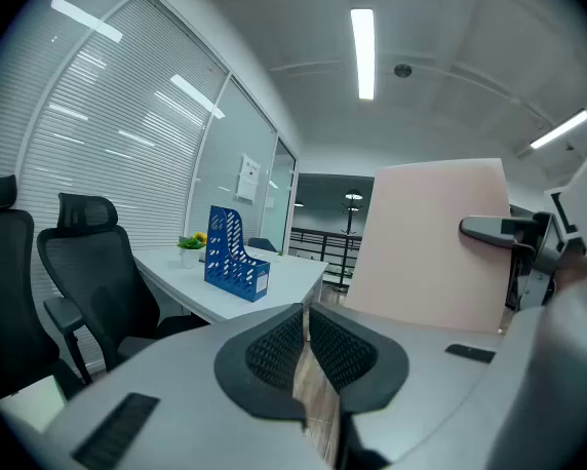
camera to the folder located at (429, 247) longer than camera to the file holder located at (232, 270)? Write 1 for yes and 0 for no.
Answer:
0
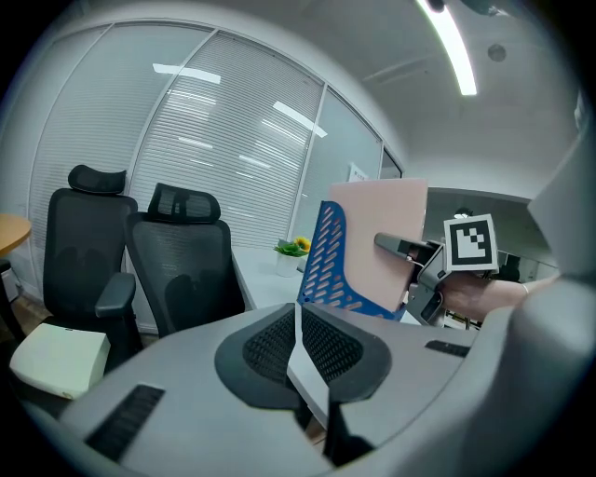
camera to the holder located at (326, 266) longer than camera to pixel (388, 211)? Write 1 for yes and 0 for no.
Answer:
1
